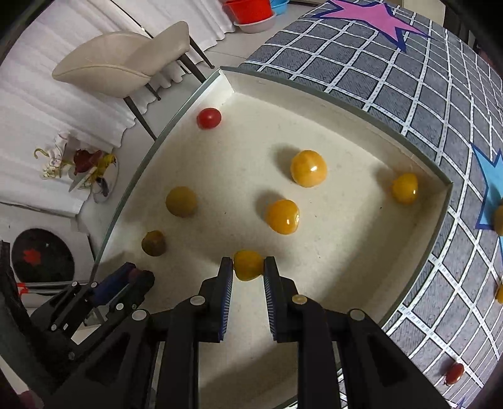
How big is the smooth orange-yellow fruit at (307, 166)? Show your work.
Real size: about 2.3 cm
Edges: (299, 152), (317, 184)
Size in pixels = sqrt((317 - 299)^2 + (184 - 152)^2) = 37 px
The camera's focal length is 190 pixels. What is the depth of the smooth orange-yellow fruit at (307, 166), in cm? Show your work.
Depth = focal length * real size / size in pixels = 190 * 2.3 / 37 = 11.8 cm
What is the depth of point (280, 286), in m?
0.087
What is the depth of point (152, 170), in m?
0.157
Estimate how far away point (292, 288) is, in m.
0.087
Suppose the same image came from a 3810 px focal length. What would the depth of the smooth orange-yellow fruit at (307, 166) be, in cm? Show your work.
Depth = focal length * real size / size in pixels = 3810 * 2.3 / 37 = 236.8 cm
